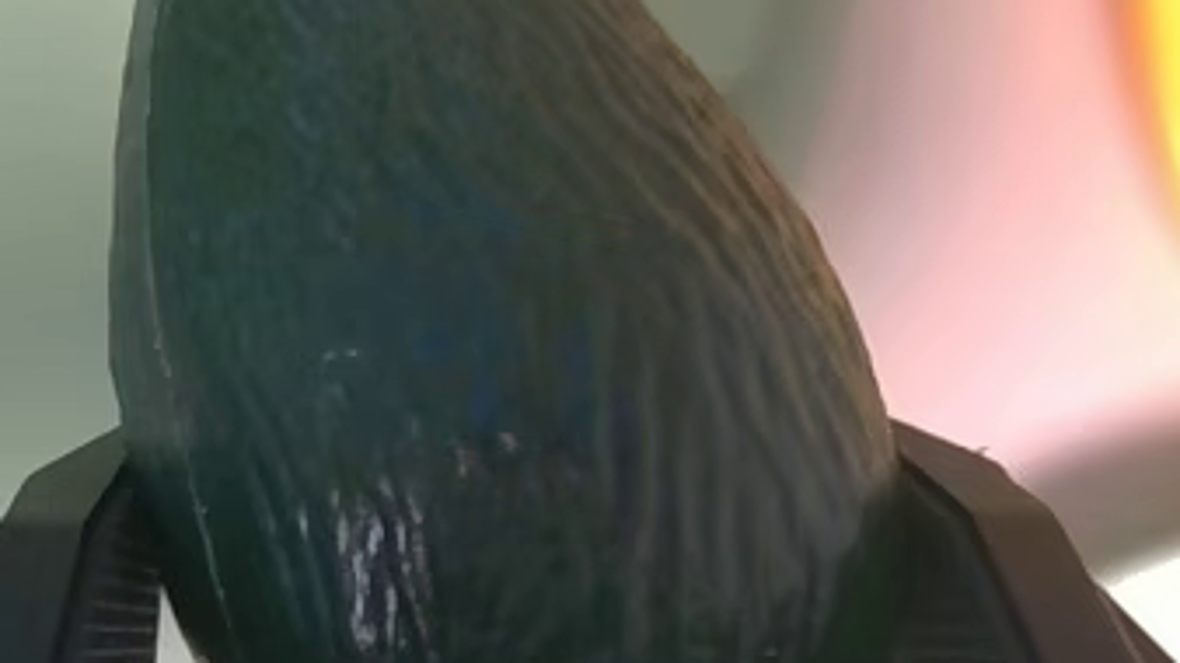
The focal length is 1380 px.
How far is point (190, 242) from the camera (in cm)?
10.6
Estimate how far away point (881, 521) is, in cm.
11.0
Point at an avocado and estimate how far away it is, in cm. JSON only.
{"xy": [507, 437], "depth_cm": 9.5}
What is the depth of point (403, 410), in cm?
9.6
